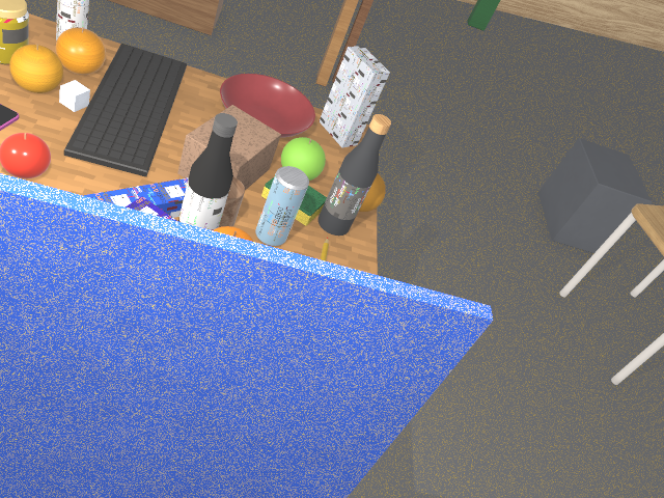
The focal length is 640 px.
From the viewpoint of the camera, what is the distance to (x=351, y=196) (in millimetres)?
1055

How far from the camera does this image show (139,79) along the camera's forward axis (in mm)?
1210

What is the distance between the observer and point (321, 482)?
0.934m

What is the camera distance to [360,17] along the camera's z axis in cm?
267.1

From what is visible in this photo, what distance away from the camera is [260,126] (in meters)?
1.120

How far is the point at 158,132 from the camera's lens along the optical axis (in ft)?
3.701

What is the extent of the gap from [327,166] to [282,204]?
0.291 metres

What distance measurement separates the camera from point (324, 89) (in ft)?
9.278

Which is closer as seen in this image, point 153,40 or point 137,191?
point 137,191

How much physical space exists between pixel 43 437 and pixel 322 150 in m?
0.638

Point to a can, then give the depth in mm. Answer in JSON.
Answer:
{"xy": [281, 205], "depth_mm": 983}

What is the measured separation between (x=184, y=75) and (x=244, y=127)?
28.3cm

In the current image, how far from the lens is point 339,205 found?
107.2 cm

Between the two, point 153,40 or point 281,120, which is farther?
point 153,40

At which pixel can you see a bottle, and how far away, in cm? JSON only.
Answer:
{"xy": [211, 177], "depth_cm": 88.6}

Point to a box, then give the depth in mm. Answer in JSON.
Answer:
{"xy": [353, 95], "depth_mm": 1245}

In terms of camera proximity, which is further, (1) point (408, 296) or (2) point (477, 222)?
(2) point (477, 222)

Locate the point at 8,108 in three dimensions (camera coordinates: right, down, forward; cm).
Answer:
(-52.5, -22.9, 105.4)

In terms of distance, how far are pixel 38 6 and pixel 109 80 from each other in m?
1.671

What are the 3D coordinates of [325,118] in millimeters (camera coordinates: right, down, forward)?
(-14, -271, 1327)
